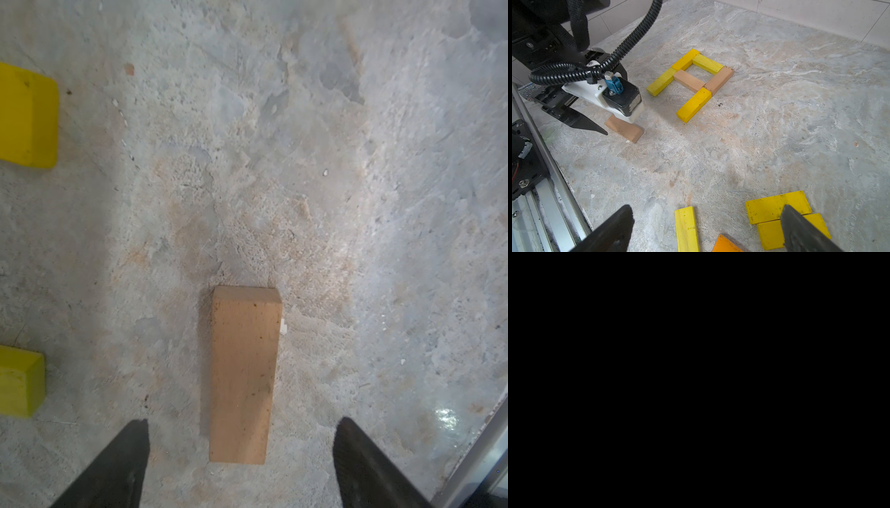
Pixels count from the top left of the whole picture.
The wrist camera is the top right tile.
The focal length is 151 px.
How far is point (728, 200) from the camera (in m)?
0.250
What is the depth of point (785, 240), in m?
0.088
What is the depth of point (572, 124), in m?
0.228
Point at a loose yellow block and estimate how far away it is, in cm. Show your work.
Location: (686, 227)
Opposite edges: (675, 231), (697, 229)
Size in the image = √((697 − 675)² + (231 − 229)²) = 22 px
Physical size ≈ 3.2 cm
Depth = focal length × physical size / size in the image = 151 × 3.2 / 22 = 22.0 cm
